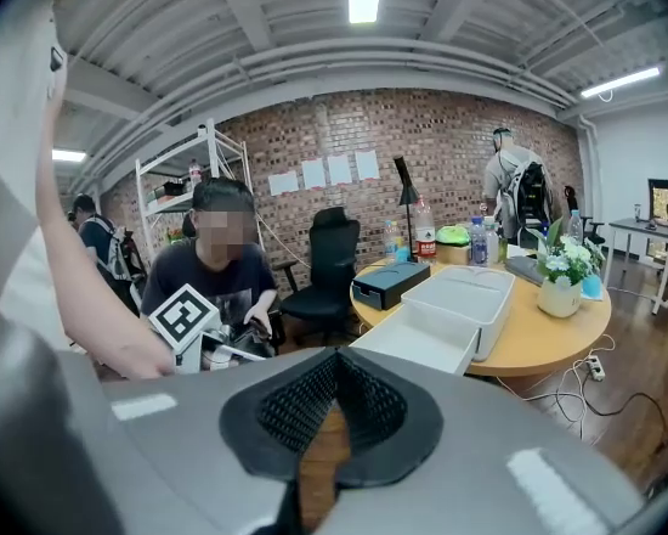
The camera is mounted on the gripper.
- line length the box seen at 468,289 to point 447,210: 1.9 metres
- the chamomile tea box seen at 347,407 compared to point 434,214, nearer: Not visible
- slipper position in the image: Not in the image
